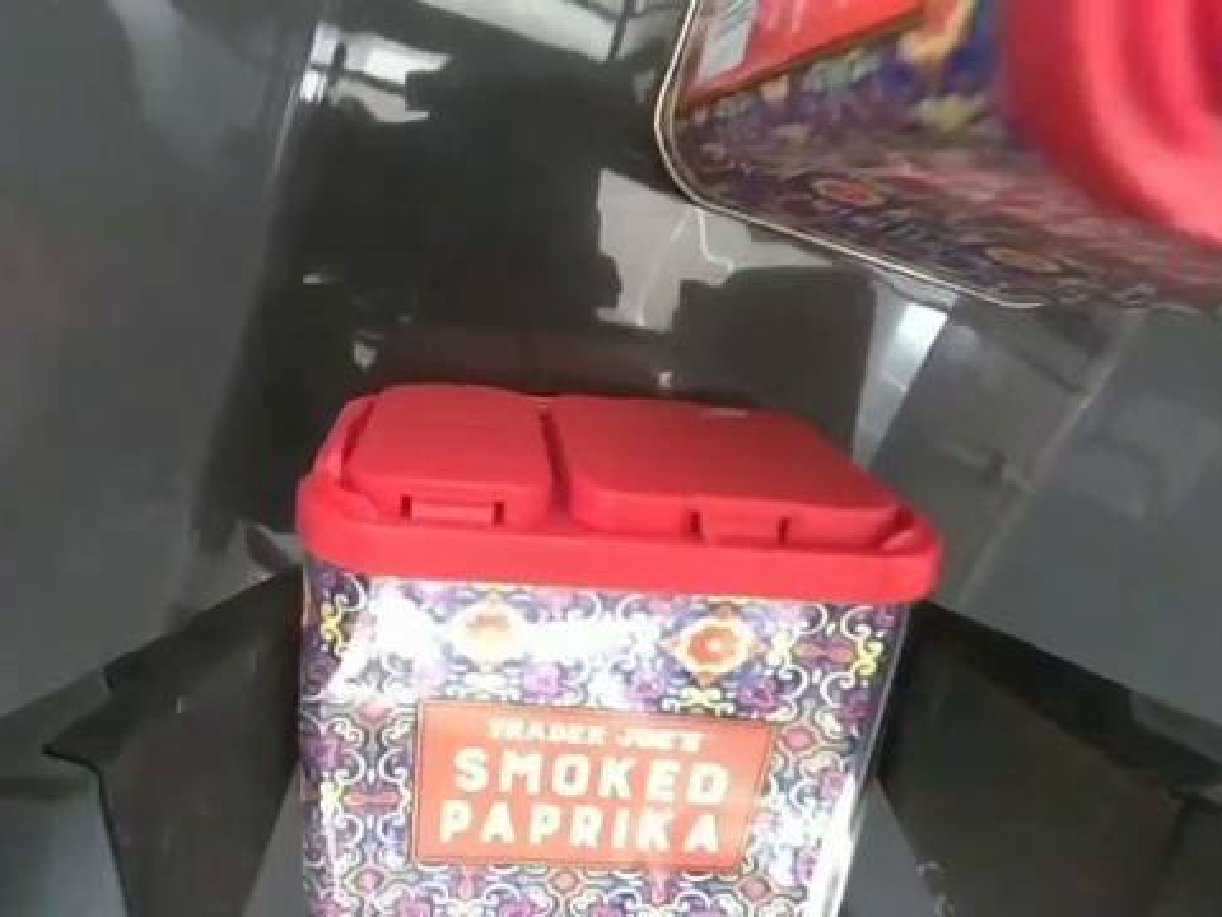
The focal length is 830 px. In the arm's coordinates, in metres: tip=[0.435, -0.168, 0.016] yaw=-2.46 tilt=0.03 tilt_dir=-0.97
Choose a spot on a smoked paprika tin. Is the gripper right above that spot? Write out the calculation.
Smoked paprika tin: pixel (617, 571)
Where the gripper would land: (592, 602)
Error right in the picture ≈ 0.000 m
Error up in the picture ≈ 0.018 m
Picture right, in the arm's axes = (cos(yaw), sin(yaw)) = (cos(-2.46), sin(-2.46)) = (-0.777, -0.630)
Picture up, in the arm's axes = (-sin(yaw), cos(yaw)) = (0.630, -0.777)
Move = error right * picture right + error up * picture up = 0.000 * (-0.777, -0.630) + 0.018 * (0.630, -0.777) = (0.011, -0.014) m
New position = tip + move = (0.435, -0.168) + (0.011, -0.014) = (0.446, -0.182) m
Distance to move = sqrt(0.011^2 + (-0.014)^2) = 0.018 m
Lined up (within 0.02 m)? 0.018 < 0.02, so yes
